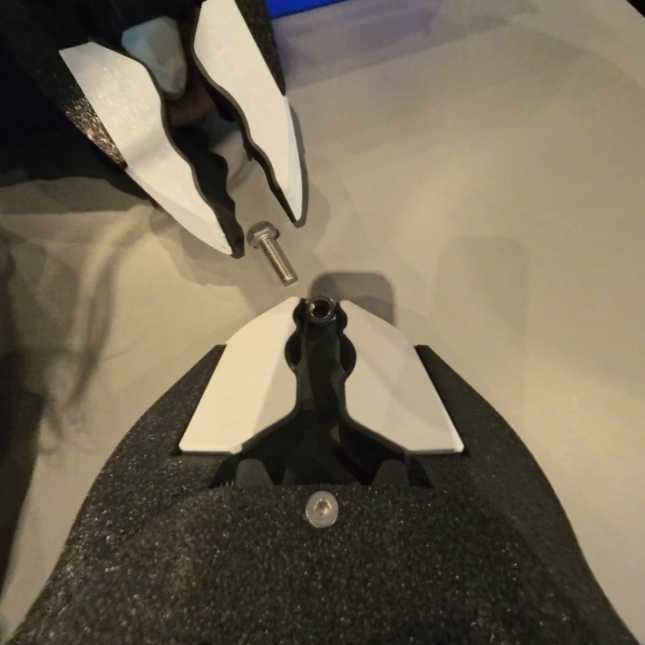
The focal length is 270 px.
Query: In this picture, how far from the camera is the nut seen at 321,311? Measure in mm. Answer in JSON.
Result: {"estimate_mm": 148}
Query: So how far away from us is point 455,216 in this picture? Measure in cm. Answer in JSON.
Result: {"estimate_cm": 17.4}
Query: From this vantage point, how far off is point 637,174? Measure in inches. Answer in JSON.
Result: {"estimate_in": 7.4}
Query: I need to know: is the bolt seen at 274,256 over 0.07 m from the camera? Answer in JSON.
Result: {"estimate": true}
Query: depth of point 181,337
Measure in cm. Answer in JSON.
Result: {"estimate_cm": 14.7}
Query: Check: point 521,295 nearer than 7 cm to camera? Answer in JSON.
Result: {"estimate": false}
